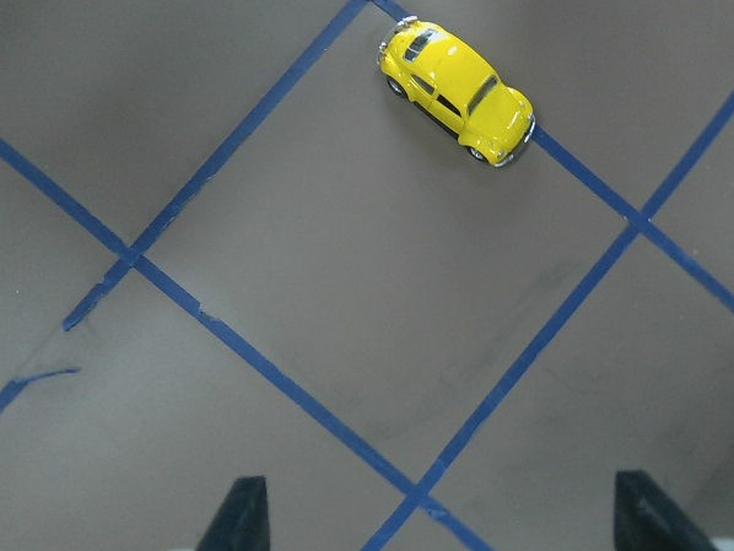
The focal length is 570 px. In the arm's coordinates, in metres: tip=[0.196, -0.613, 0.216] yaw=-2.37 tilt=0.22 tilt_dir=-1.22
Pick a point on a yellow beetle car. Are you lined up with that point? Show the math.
Yellow beetle car: at (432, 69)
Going straight down, the gripper lands at: (384, 397)
Gap right in the image ≈ 0.030 m
Gap up in the image ≈ 0.204 m
Image right, in the arm's axes = (cos(yaw), sin(yaw)) = (cos(-2.37), sin(-2.37)) = (-0.717, -0.697)
Image up, in the arm's axes = (-sin(yaw), cos(yaw)) = (0.697, -0.717)
Move = gap right * image right + gap up * image up = 0.030 * (-0.717, -0.697) + 0.204 * (0.697, -0.717) = (0.121, -0.167) m
Goal = tip + move = (0.196, -0.613) + (0.121, -0.167) = (0.317, -0.780) m
Distance to move = sqrt(0.121^2 + (-0.167)^2) = 0.206 m
Lined up (within 0.02 m)? 0.206 >= 0.02, so no
